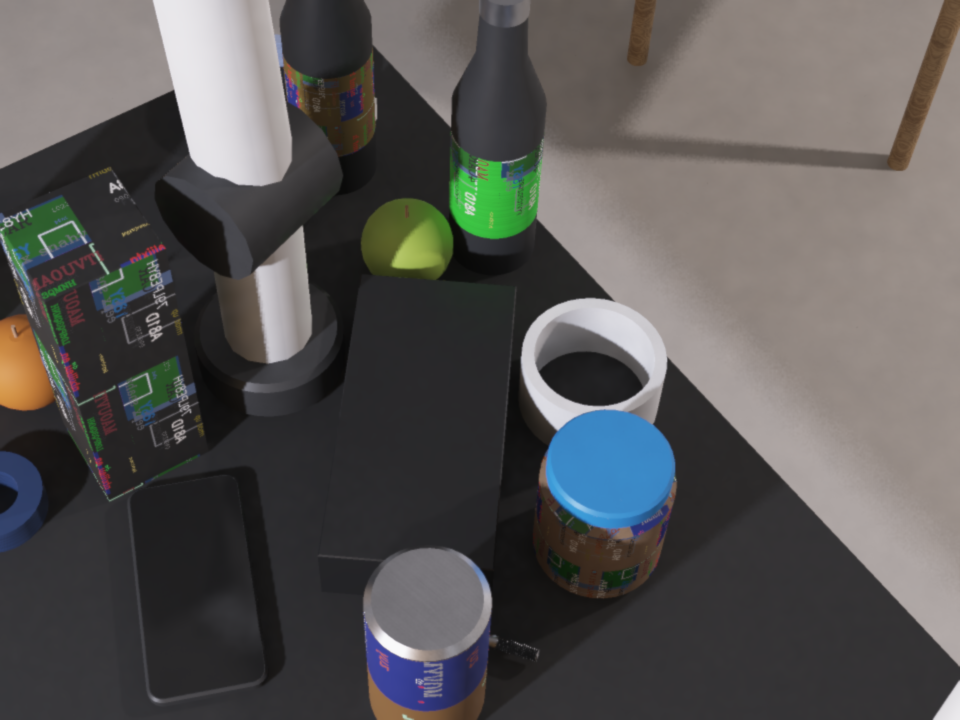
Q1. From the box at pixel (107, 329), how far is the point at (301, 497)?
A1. ~18.7 centimeters

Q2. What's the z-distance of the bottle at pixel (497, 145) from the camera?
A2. The depth is 97.7 centimeters.

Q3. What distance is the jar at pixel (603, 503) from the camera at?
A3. Roughly 86.9 centimeters from the viewpoint.

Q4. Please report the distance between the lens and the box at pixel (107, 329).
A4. It's roughly 85.0 centimeters from the lens.

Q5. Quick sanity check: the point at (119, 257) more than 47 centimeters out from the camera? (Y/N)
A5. Y

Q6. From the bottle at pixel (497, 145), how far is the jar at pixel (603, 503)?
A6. roughly 24.5 centimeters

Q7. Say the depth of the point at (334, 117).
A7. Looks like 105.7 centimeters.

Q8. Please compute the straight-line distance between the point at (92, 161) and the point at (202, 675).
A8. Somewhere around 41.6 centimeters.

